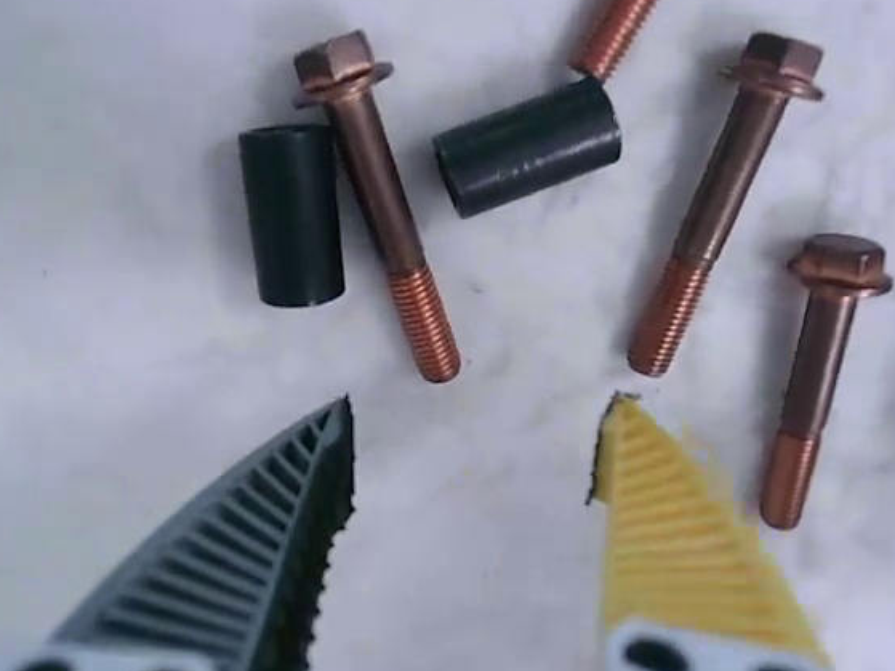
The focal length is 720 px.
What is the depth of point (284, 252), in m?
0.142
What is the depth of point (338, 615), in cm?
18.0
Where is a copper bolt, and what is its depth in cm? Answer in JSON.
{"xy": [775, 71], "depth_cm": 14.2}
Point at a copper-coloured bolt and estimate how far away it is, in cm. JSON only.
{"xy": [338, 71], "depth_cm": 13.4}
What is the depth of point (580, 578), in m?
0.185
